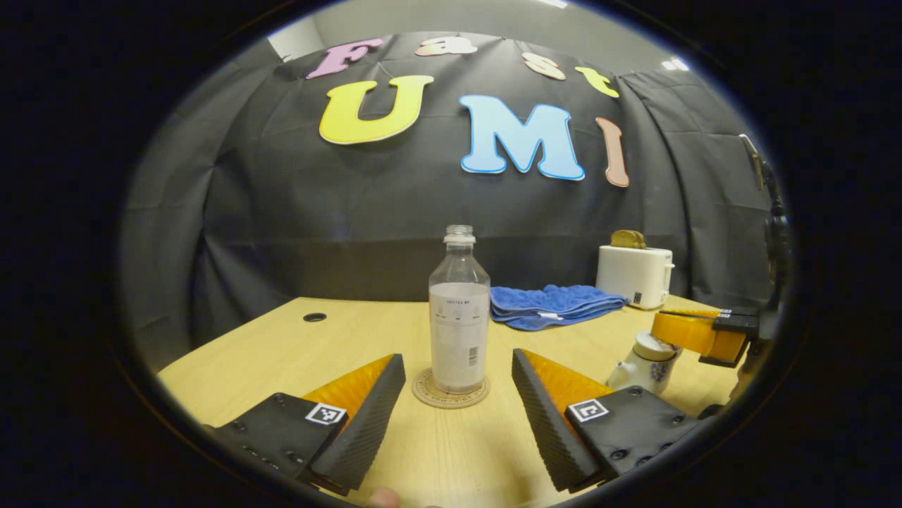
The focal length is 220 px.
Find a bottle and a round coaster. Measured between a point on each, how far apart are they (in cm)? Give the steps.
Bottle: at (459, 279), depth ≈ 20.5 cm
Round coaster: at (437, 397), depth ≈ 21.3 cm
Gap across the image ≈ 16.1 cm
Depth gap = 21.3 - 20.5 = 0.8 cm
Distance = √(gap across the image² + depth gap²) = √(16.1² + 0.8²) = 16.1 cm
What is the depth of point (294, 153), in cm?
48.1
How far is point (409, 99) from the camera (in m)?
0.495
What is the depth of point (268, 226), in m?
0.502
